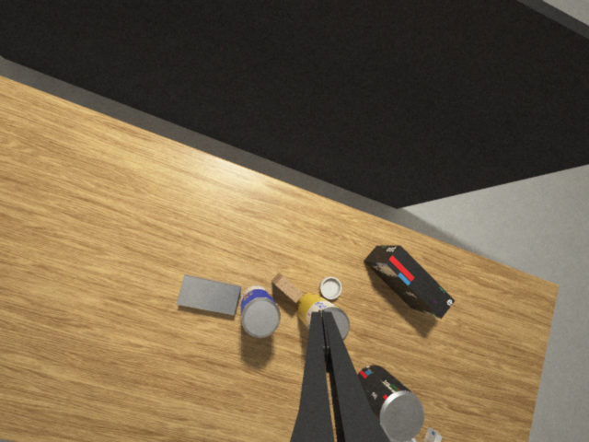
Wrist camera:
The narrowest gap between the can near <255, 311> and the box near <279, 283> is 0.7 inches.
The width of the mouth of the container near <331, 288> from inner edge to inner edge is 1.4 inches.
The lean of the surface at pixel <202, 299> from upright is 90°.
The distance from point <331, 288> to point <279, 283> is 4.7 inches.
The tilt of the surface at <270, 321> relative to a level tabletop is 0°.
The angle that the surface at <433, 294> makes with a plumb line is 90°.
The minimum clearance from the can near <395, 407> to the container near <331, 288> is 5.6 inches.
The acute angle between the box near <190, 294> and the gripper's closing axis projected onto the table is 14°.
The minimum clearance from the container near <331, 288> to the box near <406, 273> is 2.5 inches.
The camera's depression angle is 78°.
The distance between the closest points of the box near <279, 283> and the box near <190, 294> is 2.1 inches.
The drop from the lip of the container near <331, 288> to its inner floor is 0.5 inches.
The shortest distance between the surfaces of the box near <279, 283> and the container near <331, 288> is 1.6 inches.
